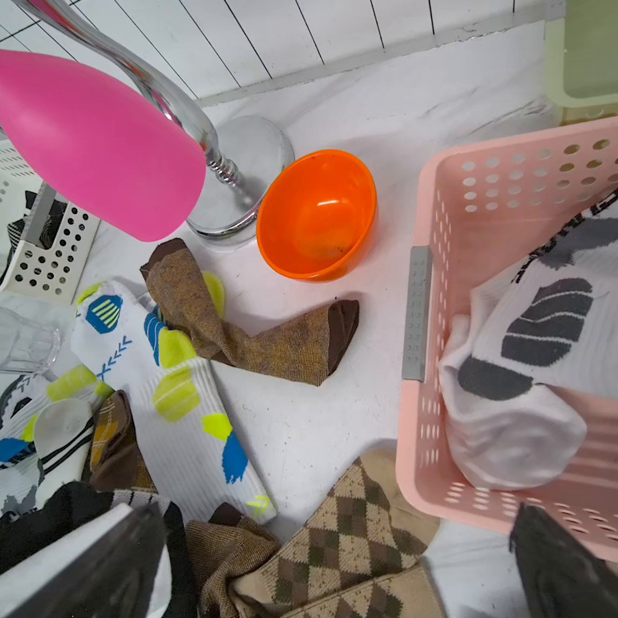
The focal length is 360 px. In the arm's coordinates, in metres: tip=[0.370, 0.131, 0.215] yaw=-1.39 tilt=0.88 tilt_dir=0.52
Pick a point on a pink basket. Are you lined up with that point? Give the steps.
Pink basket: at (478, 166)
Where the gripper would land if lowered vertically: (416, 493)
Gap right in the picture ≈ 0.053 m
Gap up in the picture ≈ 0.191 m
Picture right, in the arm's axes = (cos(yaw), sin(yaw)) = (cos(-1.39), sin(-1.39)) = (0.180, -0.984)
Picture up, in the arm's axes = (-sin(yaw), cos(yaw)) = (0.984, 0.180)
Move = gap right · picture right + gap up · picture up = 0.053 · (0.180, -0.984) + 0.191 · (0.984, 0.180) = (0.197, -0.018) m
Target = tip + move = (0.370, 0.131) + (0.197, -0.018) = (0.567, 0.113) m
Distance to move = √(0.197² + (-0.018)²) = 0.198 m
Lined up (within 0.02 m)? 0.198 ≥ 0.02, so no
